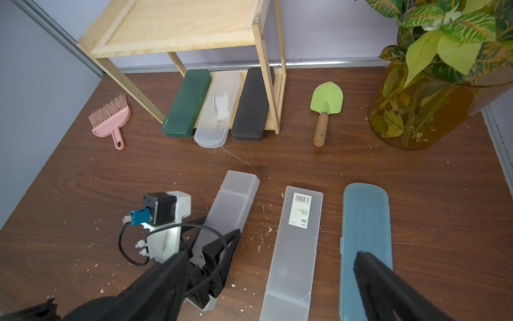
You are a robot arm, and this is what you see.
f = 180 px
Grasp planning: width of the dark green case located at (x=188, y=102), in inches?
3 inches
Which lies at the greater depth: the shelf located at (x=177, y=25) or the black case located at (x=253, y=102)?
The black case
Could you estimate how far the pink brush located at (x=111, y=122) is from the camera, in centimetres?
57 centimetres
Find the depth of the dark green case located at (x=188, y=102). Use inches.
19 inches
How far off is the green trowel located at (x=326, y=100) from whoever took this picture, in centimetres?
45 centimetres
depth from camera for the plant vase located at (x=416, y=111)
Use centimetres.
30 centimetres
